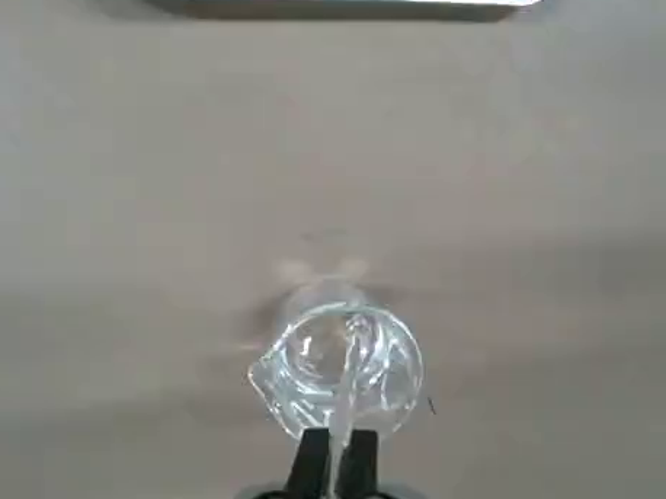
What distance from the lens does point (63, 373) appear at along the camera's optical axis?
0.269 meters

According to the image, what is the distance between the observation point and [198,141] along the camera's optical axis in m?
0.264

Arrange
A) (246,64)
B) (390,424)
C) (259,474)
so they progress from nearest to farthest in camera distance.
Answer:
1. (390,424)
2. (246,64)
3. (259,474)

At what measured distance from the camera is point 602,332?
29.5cm

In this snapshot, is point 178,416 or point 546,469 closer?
point 178,416

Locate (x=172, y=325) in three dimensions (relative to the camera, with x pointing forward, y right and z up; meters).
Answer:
(0.271, -0.076, -0.036)

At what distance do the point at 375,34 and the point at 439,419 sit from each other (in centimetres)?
19.5

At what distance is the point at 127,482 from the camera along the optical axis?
277 millimetres

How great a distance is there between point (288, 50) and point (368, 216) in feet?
0.277

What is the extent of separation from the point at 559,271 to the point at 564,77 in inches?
3.85

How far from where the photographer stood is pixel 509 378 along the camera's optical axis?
292mm

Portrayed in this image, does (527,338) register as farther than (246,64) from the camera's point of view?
Yes

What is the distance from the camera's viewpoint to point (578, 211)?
286 millimetres

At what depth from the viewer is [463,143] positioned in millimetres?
276

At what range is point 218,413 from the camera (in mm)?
278

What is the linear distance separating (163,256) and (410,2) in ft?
0.523

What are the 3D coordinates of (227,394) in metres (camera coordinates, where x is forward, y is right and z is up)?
(0.278, -0.051, -0.072)
